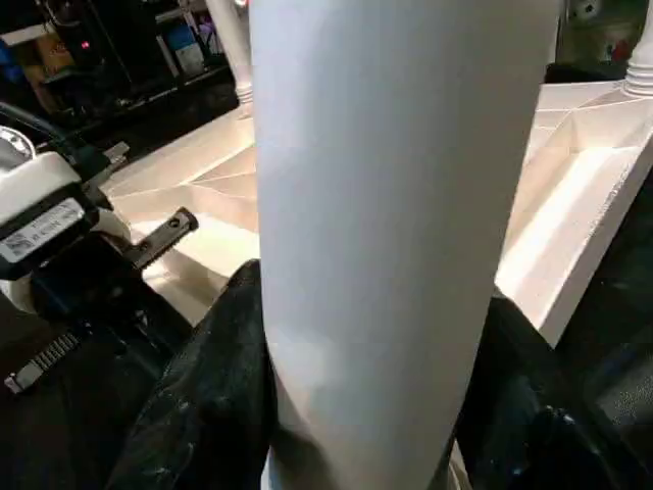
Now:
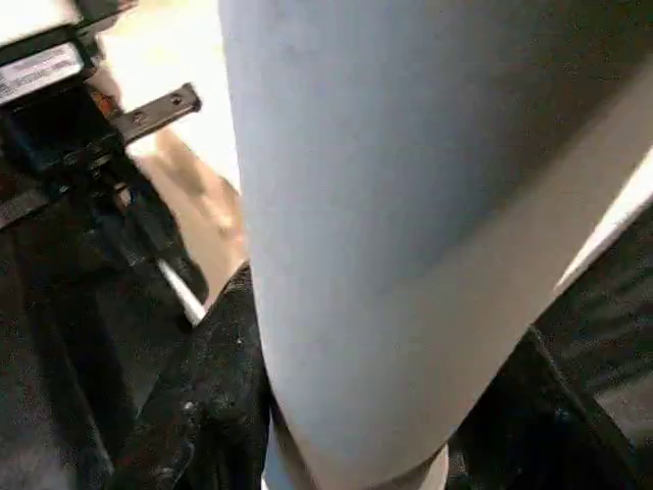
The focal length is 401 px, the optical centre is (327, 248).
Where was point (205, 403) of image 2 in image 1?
on the gripper
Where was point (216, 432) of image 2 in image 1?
on the gripper
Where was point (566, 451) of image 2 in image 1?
on the gripper
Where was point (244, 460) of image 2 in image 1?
on the gripper
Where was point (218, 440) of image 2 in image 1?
on the gripper
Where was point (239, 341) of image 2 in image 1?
on the gripper
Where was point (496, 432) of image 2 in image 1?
on the gripper
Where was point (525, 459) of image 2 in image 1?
on the gripper
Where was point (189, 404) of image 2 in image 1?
on the gripper
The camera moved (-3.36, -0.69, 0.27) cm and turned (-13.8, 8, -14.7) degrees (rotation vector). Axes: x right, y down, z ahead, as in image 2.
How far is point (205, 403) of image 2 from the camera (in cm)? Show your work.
Same point in image 1: it moves with the camera, so can't triangulate
Depth by eye ≈ 6.3 cm
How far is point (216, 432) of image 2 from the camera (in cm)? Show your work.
Same point in image 1: it moves with the camera, so can't triangulate
Depth by eye ≈ 6.3 cm
